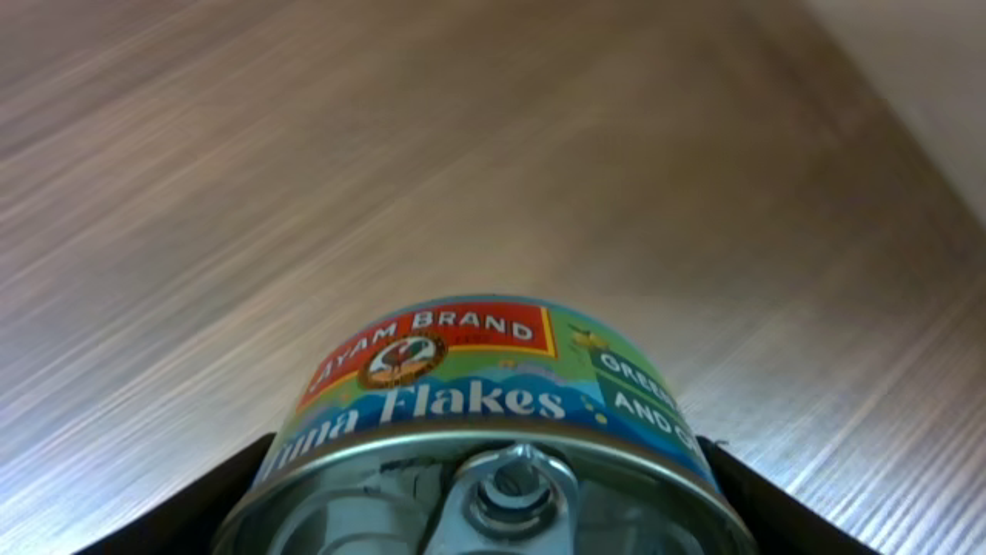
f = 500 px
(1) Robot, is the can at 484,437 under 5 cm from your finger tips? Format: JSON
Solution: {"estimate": true}
